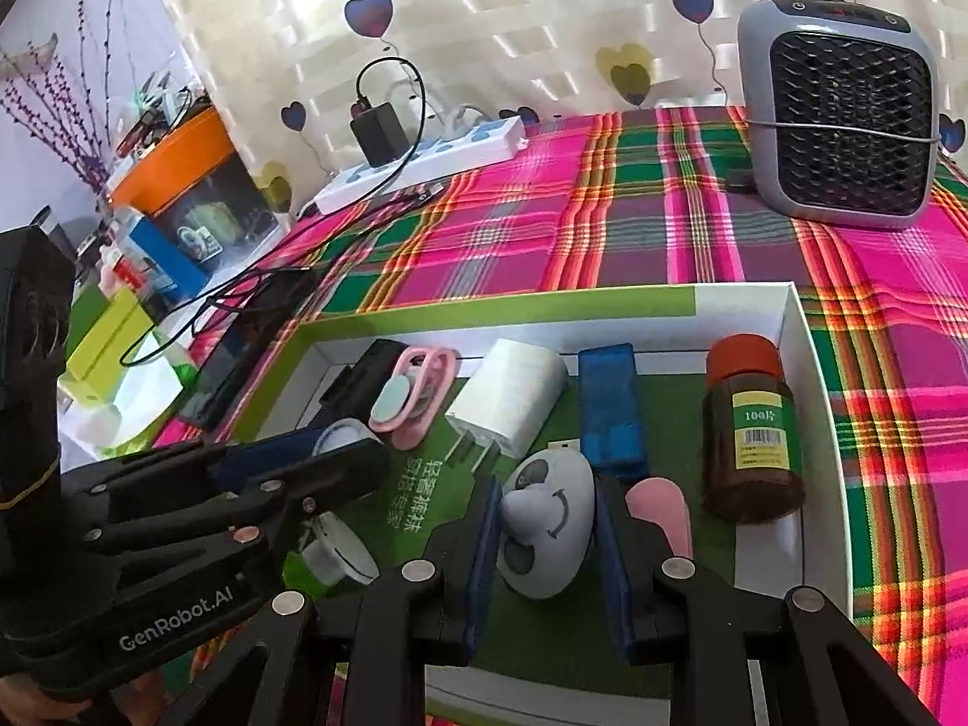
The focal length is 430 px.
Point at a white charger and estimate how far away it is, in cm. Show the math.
Location: (503, 405)
Endpoints: (473, 374), (547, 417)
Apparent span = sqrt((547 - 473)^2 + (417 - 374)^2) = 86 px
True span ≈ 3.3 cm
Depth = focal length * true span / apparent span = 430 * 3.3 / 86 = 16.5 cm
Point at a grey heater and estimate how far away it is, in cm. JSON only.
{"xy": [840, 82], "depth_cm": 13.5}
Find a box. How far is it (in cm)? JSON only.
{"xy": [574, 711], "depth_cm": 9.7}
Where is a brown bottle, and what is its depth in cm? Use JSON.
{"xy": [750, 441], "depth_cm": 10.6}
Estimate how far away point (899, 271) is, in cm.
16.3
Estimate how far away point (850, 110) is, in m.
0.143
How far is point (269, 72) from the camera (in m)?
0.368
